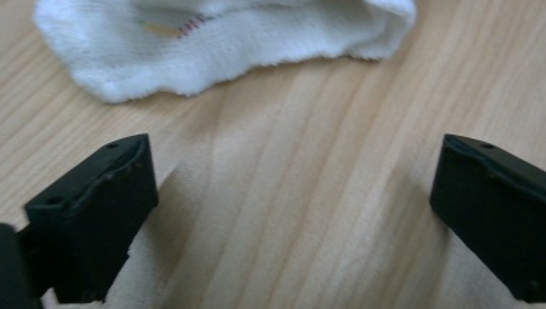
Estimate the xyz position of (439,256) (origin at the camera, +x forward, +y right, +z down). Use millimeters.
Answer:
(92, 50, 31)

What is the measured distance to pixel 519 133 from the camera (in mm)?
108

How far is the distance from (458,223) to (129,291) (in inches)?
3.62

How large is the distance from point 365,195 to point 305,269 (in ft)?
0.099

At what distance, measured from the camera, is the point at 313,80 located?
0.115 m

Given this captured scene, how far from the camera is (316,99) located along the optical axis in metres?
0.112

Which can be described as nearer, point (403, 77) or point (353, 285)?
point (353, 285)

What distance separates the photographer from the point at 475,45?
0.123m

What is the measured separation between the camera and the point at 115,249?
68 millimetres

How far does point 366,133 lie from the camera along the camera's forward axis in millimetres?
107

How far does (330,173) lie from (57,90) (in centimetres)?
10.2

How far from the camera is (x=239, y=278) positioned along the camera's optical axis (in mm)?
89

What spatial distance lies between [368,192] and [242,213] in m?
0.041

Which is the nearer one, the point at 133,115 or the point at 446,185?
the point at 446,185

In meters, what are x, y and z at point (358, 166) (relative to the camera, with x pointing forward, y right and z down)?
(0.103, 0.028, 0.004)

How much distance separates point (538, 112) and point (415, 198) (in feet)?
0.195

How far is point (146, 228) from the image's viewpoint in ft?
0.309

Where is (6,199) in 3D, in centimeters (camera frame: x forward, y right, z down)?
(9.7, -8.5, 1.4)

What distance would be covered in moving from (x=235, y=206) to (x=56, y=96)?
0.078 meters

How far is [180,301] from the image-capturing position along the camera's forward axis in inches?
3.42

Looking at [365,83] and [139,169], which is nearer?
[139,169]
